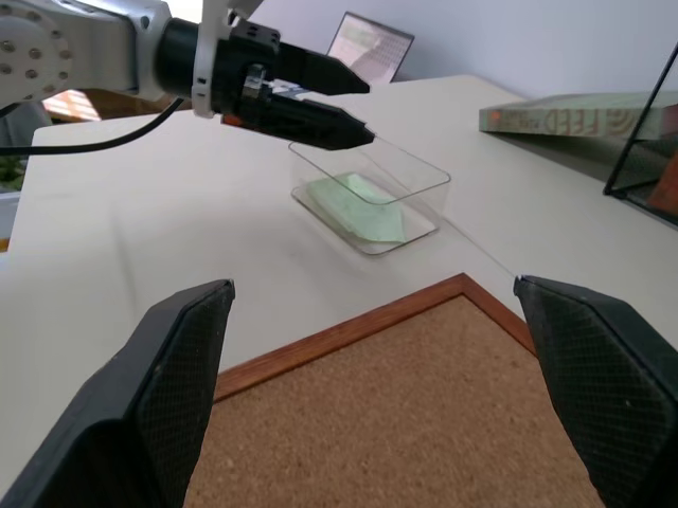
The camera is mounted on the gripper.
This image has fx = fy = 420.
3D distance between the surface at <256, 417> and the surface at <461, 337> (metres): 0.146
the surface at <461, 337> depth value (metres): 0.286
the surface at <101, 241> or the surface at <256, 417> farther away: surface at <101, 241>
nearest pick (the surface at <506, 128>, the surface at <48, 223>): surface at <48, 223>
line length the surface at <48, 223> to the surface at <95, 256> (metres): 0.090
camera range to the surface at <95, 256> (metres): 0.368
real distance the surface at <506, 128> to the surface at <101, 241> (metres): 0.532
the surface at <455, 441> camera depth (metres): 0.225
